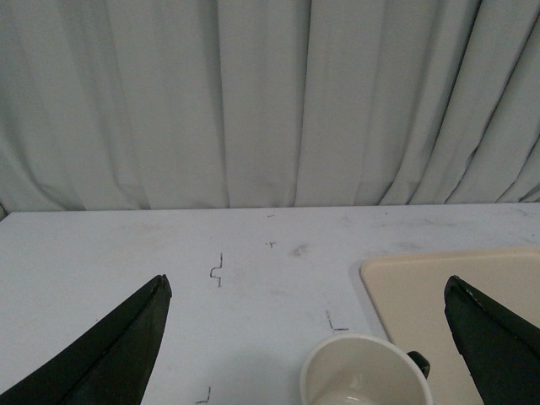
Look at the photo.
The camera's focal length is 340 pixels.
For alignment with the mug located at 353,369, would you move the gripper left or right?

Right.

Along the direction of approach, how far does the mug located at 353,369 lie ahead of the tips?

112 mm.

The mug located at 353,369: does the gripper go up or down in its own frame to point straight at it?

Down.

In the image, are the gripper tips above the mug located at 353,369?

Yes.

